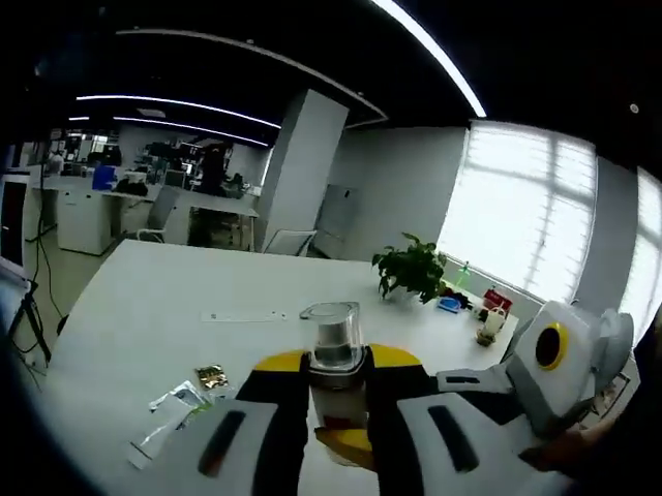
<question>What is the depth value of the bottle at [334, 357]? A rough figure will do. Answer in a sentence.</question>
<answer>I'd say 4 in.</answer>
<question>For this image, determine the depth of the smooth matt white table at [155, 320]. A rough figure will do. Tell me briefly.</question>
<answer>Around 16 in.</answer>
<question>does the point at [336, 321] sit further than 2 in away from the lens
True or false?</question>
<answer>True</answer>
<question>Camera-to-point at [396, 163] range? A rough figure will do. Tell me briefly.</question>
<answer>119 in, roughly.</answer>
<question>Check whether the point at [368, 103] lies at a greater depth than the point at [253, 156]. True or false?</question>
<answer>False</answer>
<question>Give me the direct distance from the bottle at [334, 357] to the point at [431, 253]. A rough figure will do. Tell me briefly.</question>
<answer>Straight line: 43 in.</answer>
